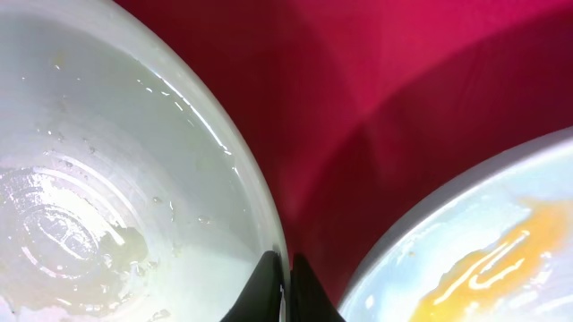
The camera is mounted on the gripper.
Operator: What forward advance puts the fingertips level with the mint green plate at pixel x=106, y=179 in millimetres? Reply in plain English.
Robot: In the pointing direction, the distance still to close between the jaws and the mint green plate at pixel x=106, y=179 is 16 millimetres.
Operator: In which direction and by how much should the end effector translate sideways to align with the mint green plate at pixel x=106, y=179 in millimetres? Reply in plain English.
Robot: Seen from the wrist camera, the mint green plate at pixel x=106, y=179 is offset from the fingertips by 61 millimetres left.
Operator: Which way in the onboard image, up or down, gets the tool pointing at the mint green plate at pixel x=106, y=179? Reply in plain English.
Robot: To point straight at the mint green plate at pixel x=106, y=179, the robot's hand shifts in its camera picture up.
